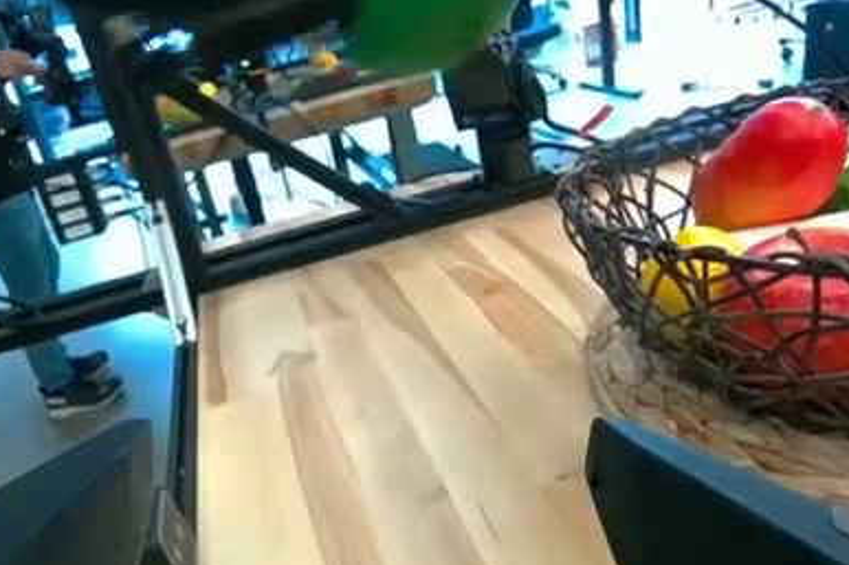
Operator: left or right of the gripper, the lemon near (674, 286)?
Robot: right
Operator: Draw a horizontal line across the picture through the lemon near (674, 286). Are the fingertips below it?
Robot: yes
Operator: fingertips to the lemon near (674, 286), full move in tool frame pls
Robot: right 17.0 cm, down 4.7 cm, forward 26.2 cm
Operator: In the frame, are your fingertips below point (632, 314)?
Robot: yes
